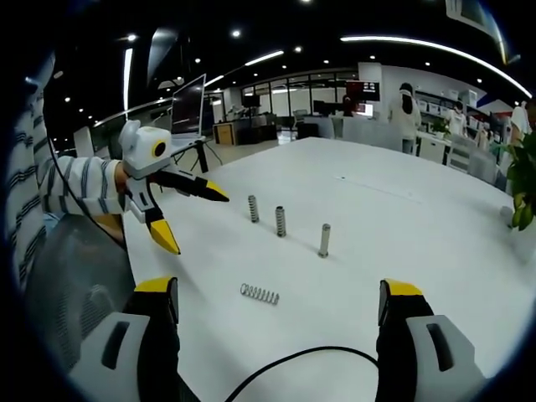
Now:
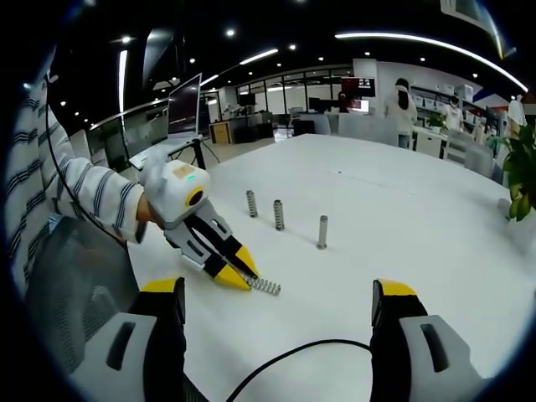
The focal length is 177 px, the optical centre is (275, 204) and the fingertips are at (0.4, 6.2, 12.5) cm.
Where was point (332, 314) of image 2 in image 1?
[333, 322]
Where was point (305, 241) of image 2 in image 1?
[306, 249]
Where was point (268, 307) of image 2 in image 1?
[267, 315]
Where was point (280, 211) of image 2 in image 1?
[282, 217]
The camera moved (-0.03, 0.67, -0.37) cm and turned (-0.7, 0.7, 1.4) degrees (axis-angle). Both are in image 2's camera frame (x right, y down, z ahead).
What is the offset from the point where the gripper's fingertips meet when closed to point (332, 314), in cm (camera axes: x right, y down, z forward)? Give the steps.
Same point in image 1: (333, 322)
Lens distortion: too large to triangulate
Estimated depth ≈ 17.4 cm
Right of the camera ≈ 6.9 cm
Down from the camera ≈ 13.2 cm
From the fingertips = (right, down, depth) - fingertips = (6.9, 13.2, 17.4) - (0.4, 6.2, 12.5) = (6.5, 7.0, 4.9) cm
Between the fingers? no
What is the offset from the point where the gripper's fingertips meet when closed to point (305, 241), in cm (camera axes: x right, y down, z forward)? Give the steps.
Same point in image 1: (306, 249)
Lens distortion: small
With the camera's turn undone = (306, 249) rotated by (0.7, -0.7, -1.4) degrees = (305, 246)
Shift in y = 246 - 241 = 5 px, too small to triangulate
Estimated depth ≈ 29.1 cm
Right of the camera ≈ 5.0 cm
Down from the camera ≈ 6.3 cm
From the fingertips = (right, down, depth) - fingertips = (5.0, 6.3, 29.1) - (0.4, 6.2, 12.5) = (4.6, 0.1, 16.6) cm
Between the fingers? no
